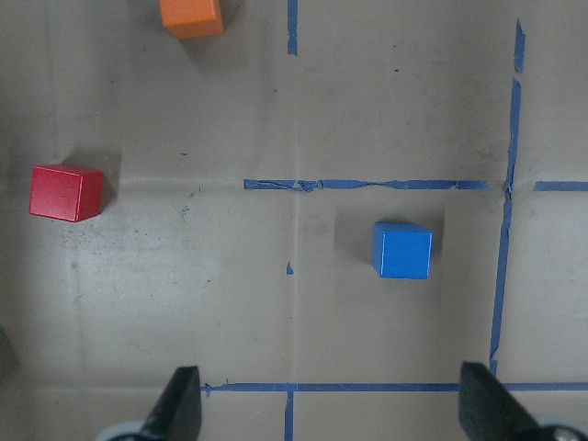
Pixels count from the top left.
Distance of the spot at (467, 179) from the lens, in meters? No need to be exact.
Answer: About 0.46 m.
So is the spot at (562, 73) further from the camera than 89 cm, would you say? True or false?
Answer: false
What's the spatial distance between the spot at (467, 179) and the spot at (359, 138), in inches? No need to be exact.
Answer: Around 5 in.
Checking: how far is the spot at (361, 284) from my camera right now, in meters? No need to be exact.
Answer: Roughly 0.48 m.
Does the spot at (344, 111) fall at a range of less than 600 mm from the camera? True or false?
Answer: true
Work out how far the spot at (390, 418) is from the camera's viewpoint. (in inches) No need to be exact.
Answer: 20 in, roughly.
